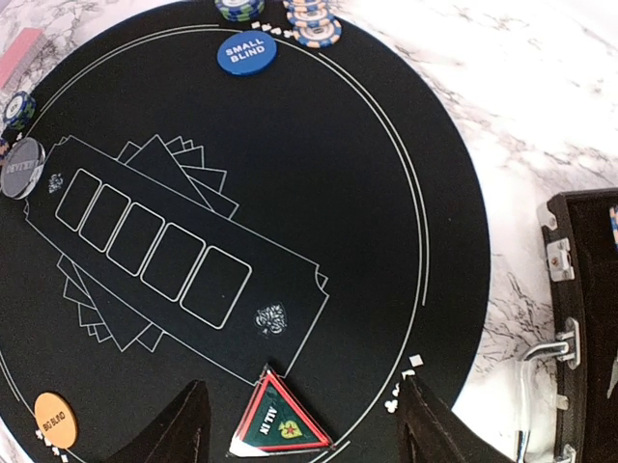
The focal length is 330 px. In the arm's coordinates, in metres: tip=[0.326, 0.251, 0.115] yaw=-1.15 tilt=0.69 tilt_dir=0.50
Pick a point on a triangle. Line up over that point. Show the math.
Triangle: at (275, 426)
Spot straight below the gripper: (314, 353)
Error right in the image ≈ -0.024 m
Error up in the image ≈ -0.048 m
Image right, in the arm's axes = (cos(yaw), sin(yaw)) = (cos(-1.15), sin(-1.15)) = (0.408, -0.913)
Image up, in the arm's axes = (-sin(yaw), cos(yaw)) = (0.913, 0.408)
Move = error right × image right + error up × image up = -0.024 × (0.408, -0.913) + (-0.048) × (0.913, 0.408) = (-0.054, 0.002) m
New position = tip + move = (0.326, 0.251) + (-0.054, 0.002) = (0.272, 0.253) m
Length of the move = √((-0.054)² + 0.002²) = 0.054 m
Already lined up (within 0.02 m)? 0.054 ≥ 0.02, so no
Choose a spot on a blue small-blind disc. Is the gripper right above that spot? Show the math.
Blue small-blind disc: at (247, 52)
Spot straight below the gripper: (314, 353)
Error right in the image ≈ -0.049 m
Error up in the image ≈ 0.224 m
Image right, in the arm's axes = (cos(yaw), sin(yaw)) = (cos(-1.15), sin(-1.15)) = (0.408, -0.913)
Image up, in the arm's axes = (-sin(yaw), cos(yaw)) = (0.913, 0.408)
Move = error right × image right + error up × image up = -0.049 × (0.408, -0.913) + 0.224 × (0.913, 0.408) = (0.185, 0.136) m
New position = tip + move = (0.326, 0.251) + (0.185, 0.136) = (0.511, 0.387) m
Length of the move = √(0.185² + 0.136²) = 0.230 m
Lined up (within 0.02 m)? 0.230 ≥ 0.02, so no
